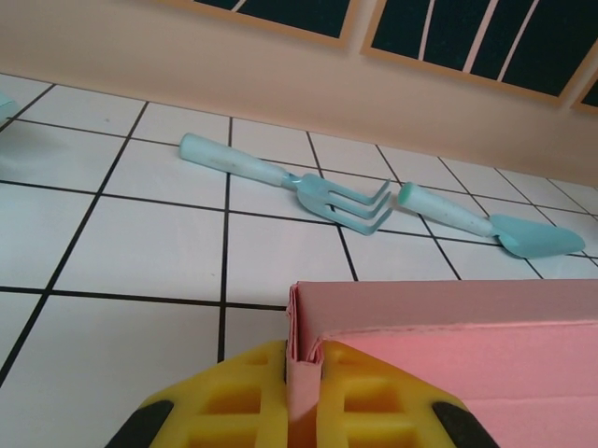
Prompt: Which sits closer to the camera, pixel (371, 228) or pixel (406, 57), in this frame?
A: pixel (406, 57)
B: pixel (371, 228)
Response: B

Prompt: Along the viewing direction, how far away is pixel (544, 137)?
A: 174 centimetres
B: 58 centimetres
C: 101 centimetres
Response: B

Prompt: Work out how far pixel (149, 294) is from the camera's viewpoint.
A: 42 centimetres
B: 23 centimetres
C: 80 centimetres
D: 150 centimetres
Response: B

Prompt: Could you estimate how much farther pixel (325, 107) is from the camera than pixel (236, 226)?
A: 112 centimetres
B: 21 centimetres
C: 64 centimetres
D: 37 centimetres
Response: B

Prompt: Report the depth value at pixel (421, 150).
A: 34 centimetres
B: 57 centimetres
C: 20 centimetres
D: 95 centimetres
Response: B

Prompt: How long would a straight line from pixel (421, 150) to pixel (325, 107) be?
A: 37 centimetres
B: 17 centimetres
C: 8 centimetres
Response: B

